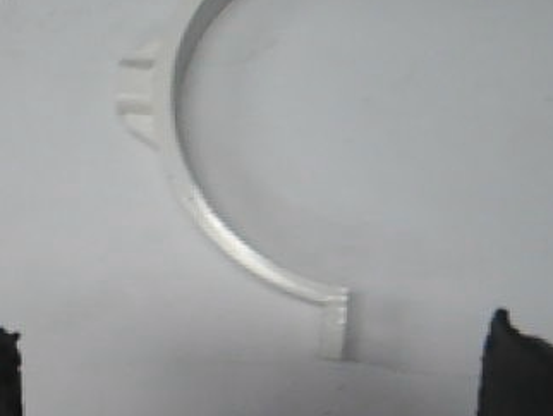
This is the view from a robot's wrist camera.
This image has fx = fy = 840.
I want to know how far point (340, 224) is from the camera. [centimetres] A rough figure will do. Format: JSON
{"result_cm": 26}
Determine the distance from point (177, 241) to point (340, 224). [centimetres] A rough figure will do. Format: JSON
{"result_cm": 5}
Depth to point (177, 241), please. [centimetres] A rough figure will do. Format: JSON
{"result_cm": 26}
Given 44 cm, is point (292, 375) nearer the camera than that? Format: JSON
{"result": true}
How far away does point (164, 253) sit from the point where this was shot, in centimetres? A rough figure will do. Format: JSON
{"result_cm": 26}
